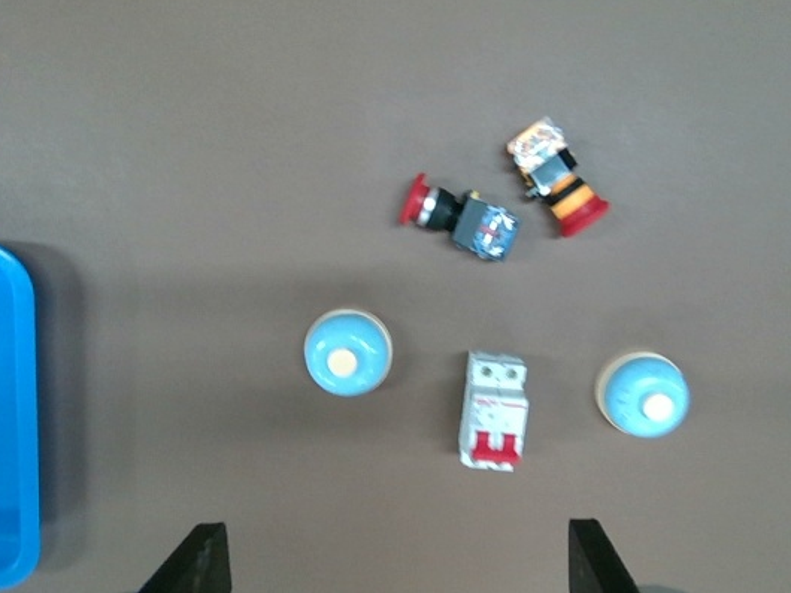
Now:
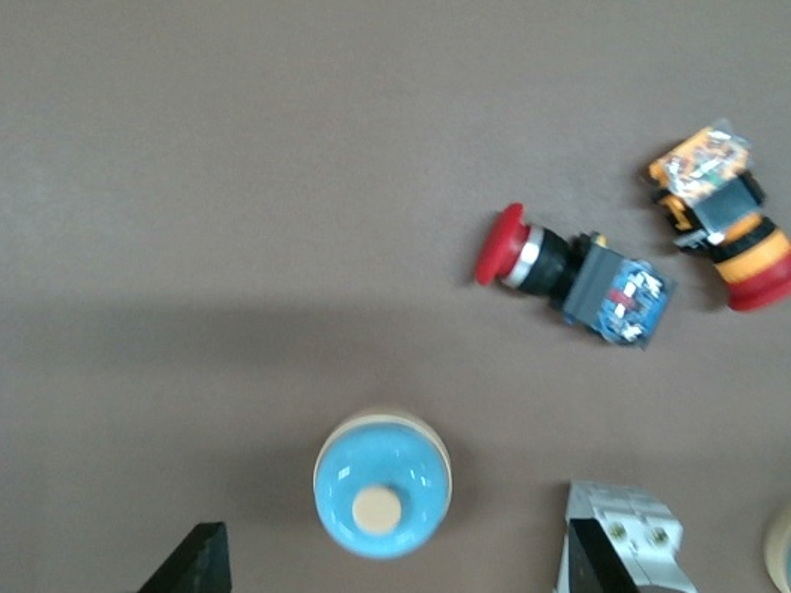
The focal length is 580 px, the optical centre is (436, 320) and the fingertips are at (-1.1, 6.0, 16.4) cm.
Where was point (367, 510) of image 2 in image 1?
[336, 362]
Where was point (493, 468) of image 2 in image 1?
[419, 342]
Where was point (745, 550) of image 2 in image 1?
[582, 391]
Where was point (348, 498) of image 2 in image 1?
[324, 357]
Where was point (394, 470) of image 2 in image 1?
[352, 341]
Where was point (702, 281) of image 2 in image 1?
[547, 219]
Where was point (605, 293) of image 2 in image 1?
[477, 227]
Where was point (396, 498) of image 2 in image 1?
[353, 356]
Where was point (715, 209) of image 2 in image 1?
[543, 174]
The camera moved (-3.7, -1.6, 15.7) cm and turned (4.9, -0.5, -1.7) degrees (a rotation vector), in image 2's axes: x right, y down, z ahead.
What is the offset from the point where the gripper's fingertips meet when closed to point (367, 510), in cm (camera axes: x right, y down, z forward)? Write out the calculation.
Same point in image 1: (336, 362)
Lens distortion: small
Without the rotation = (336, 362) rotated by (-4.9, 0.5, 1.7) degrees = (338, 409)
Parallax in y = 409 - 510 = -101 px
Pixels from centre = 409 - 320 = 89 px
Depth = (focal length * move down - pixels from centre * move ahead) / parallax = (580 * (-1.6) - 89 * 15.7) / (-101) = (-928 - 1397.3) / (-101) = -2325.3 / (-101) = 23.0 cm
Right of the camera = (x - centre x) * depth / focal length = (367 - 436) * 23.0 / 580 = -2.7 cm
Down from the camera = (y - centre y) * depth / focal length = (510 - 320) * 23.0 / 580 = 7.5 cm
Offset = (right, down, depth) - fingertips = (-2.7, 7.5, 23.0) - (-1.1, 6.0, 16.4) = (-1.6, 1.5, 6.6) cm
Between the fingers? no
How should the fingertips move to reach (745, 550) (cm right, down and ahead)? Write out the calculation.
Same point in image 1: (582, 391)
Lens distortion: small
Without the rotation = (582, 391) rotated by (-4.9, 0.5, 1.7) degrees = (587, 447)
Parallax in x = 587 - 745 = -158 px
Pixels from centre = 587 - 436 = 151 px
Depth = (focal length * move right - pixels from centre * move ahead) / parallax = (580 * (-3.7) - 151 * 15.7) / (-158) = (-2146 - 2370.7) / (-158) = -4516.7 / (-158) = 28.6 cm
Right of the camera ≈ 15.5 cm
Down from the camera ≈ 11.5 cm
Offset = (right, down, depth) - fingertips = (15.5, 11.5, 28.6) - (-1.1, 6.0, 16.4) = (16.6, 5.5, 12.2) cm
Between the fingers? no
